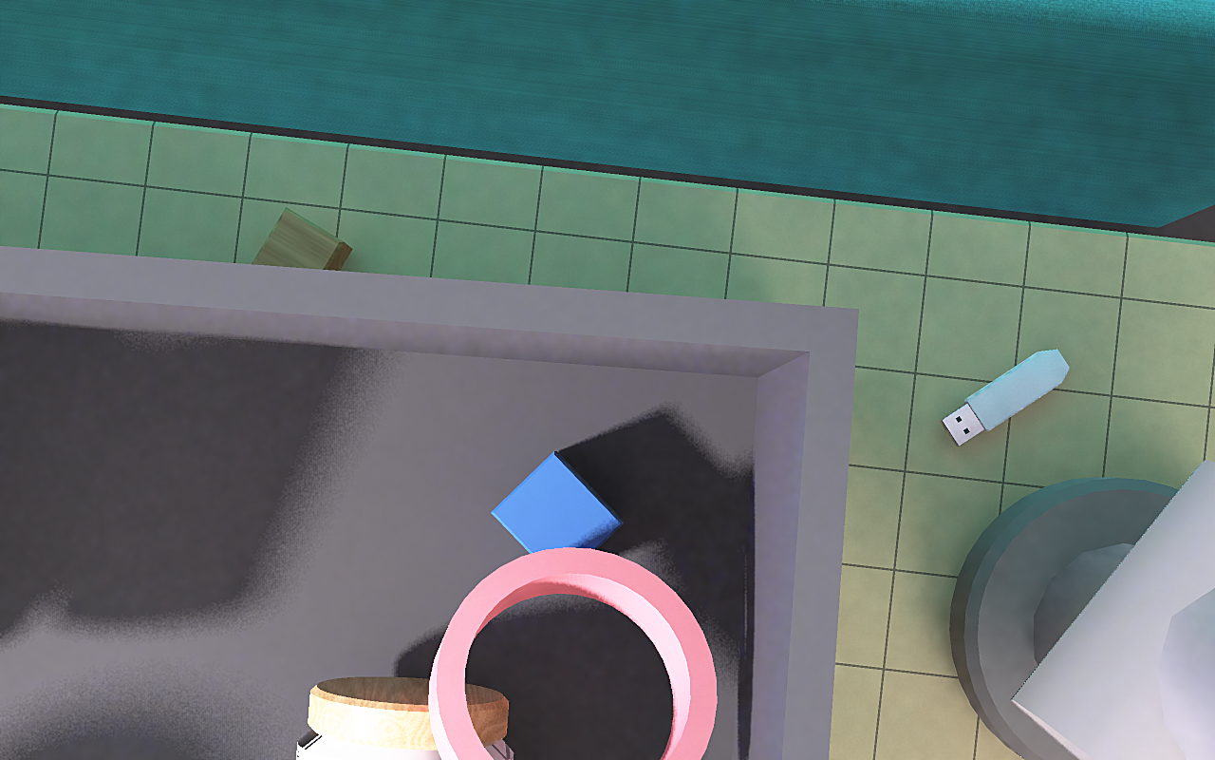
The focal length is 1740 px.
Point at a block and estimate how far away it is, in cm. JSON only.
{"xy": [557, 510], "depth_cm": 62.1}
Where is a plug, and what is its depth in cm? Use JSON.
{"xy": [1006, 395], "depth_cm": 65.5}
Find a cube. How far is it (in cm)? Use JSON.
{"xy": [302, 245], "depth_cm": 64.0}
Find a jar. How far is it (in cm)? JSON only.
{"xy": [392, 720], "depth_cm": 58.1}
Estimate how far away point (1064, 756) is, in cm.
62.3
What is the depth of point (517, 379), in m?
0.660
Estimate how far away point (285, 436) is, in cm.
65.9
